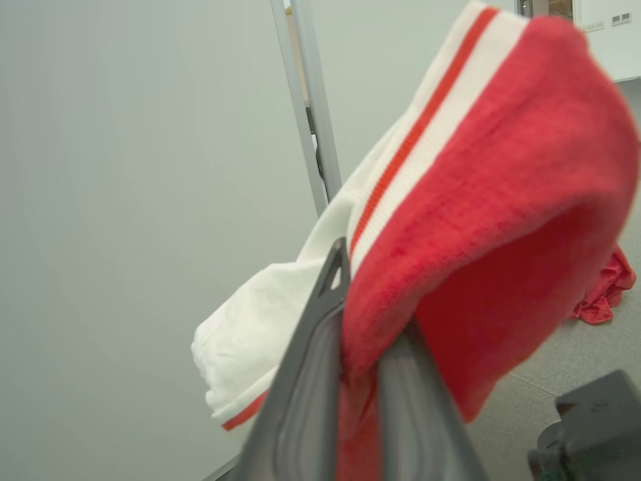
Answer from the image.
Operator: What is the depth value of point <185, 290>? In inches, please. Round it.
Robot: The depth is 24 inches.
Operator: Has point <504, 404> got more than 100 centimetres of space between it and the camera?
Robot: No.
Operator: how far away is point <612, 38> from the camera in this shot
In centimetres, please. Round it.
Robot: The camera is 255 centimetres from point <612, 38>.
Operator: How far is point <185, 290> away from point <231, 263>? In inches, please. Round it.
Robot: 4 inches
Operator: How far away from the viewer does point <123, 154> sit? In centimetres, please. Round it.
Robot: 52 centimetres or so.
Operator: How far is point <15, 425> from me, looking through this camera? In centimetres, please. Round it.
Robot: Around 48 centimetres.
